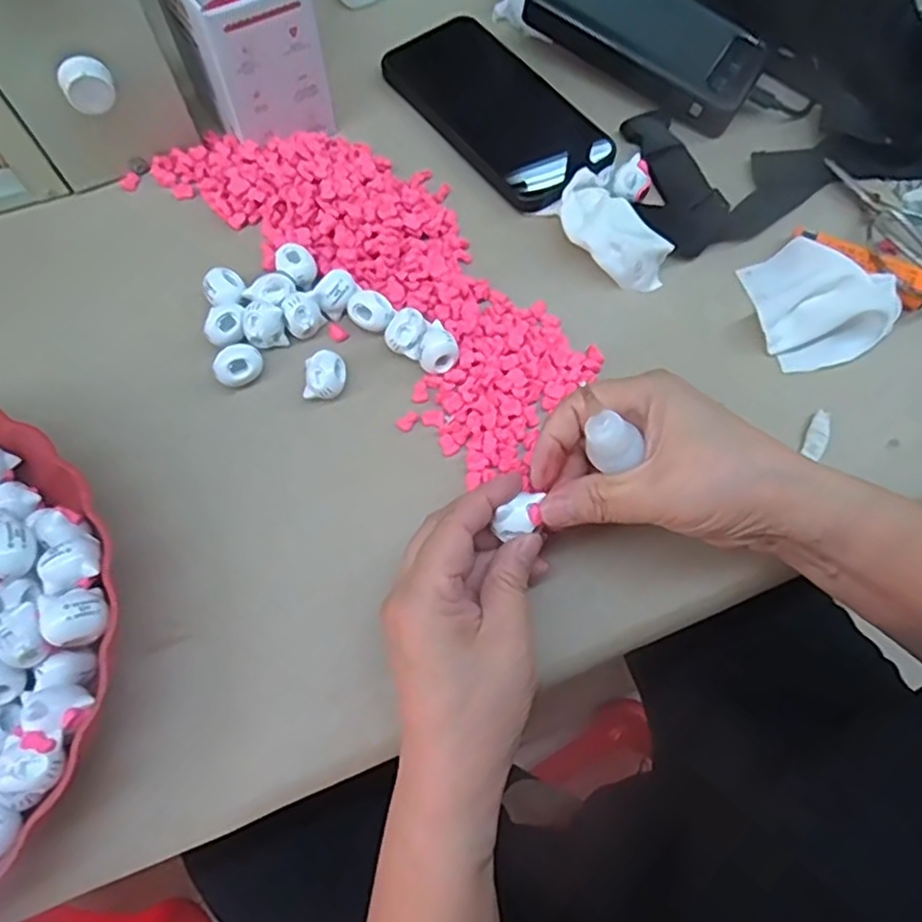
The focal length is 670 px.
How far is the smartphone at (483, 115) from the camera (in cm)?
43.6
